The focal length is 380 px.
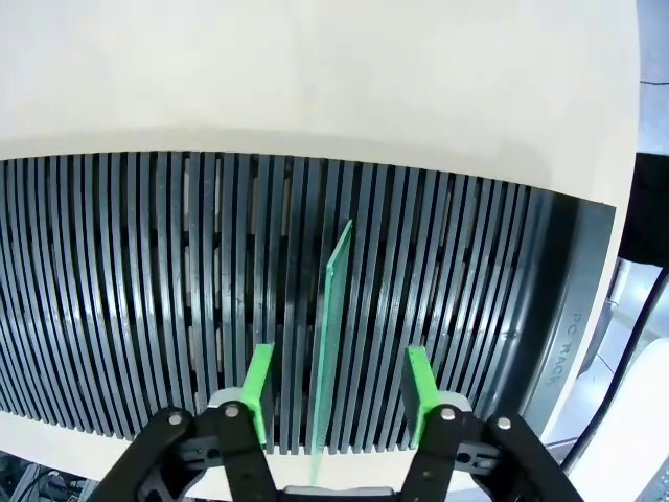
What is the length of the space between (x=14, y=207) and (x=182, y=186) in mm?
104

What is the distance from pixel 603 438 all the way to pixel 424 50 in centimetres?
44.5

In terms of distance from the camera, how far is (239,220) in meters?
0.169

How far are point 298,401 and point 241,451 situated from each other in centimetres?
12.4

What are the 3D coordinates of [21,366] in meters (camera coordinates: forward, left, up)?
(0.176, 0.205, -0.069)

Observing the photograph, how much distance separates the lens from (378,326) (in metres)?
0.194

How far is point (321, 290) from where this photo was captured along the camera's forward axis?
18.4cm

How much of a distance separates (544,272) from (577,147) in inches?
3.59

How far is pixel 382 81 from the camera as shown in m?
0.178

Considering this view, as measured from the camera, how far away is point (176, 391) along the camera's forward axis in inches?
7.51

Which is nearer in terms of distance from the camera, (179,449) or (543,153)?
(179,449)

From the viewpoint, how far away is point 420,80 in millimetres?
180

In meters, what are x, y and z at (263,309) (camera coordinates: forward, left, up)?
(0.185, 0.035, -0.024)

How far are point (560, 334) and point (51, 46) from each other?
1.116 ft

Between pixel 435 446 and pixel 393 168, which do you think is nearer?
pixel 435 446

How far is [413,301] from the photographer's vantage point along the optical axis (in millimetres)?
191

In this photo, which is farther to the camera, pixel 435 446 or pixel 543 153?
pixel 543 153

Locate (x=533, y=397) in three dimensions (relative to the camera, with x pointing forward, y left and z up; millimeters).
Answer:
(201, -125, -86)

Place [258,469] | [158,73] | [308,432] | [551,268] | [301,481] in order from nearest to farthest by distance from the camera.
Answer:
[258,469]
[158,73]
[551,268]
[308,432]
[301,481]

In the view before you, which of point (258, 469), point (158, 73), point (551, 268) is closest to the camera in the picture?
point (258, 469)

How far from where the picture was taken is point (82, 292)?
0.562 feet

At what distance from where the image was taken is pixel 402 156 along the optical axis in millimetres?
192

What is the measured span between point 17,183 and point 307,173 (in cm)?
15.9
